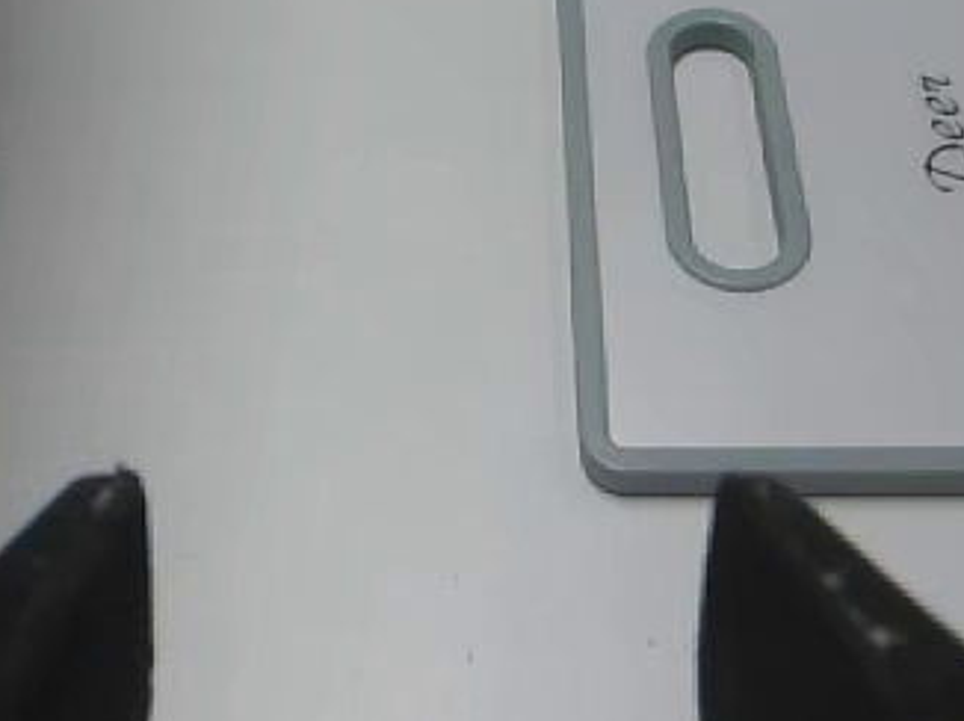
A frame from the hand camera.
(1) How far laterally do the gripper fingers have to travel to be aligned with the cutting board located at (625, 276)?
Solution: 2.4 in to the right
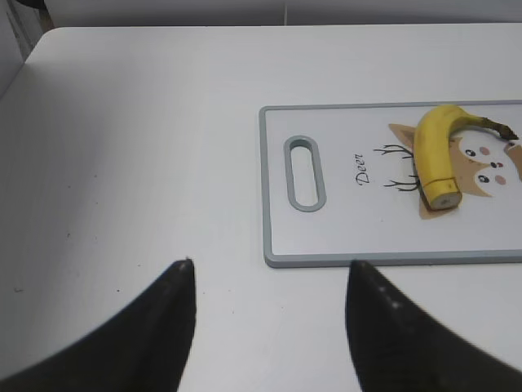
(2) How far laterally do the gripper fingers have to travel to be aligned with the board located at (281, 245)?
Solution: 0.5 in to the right
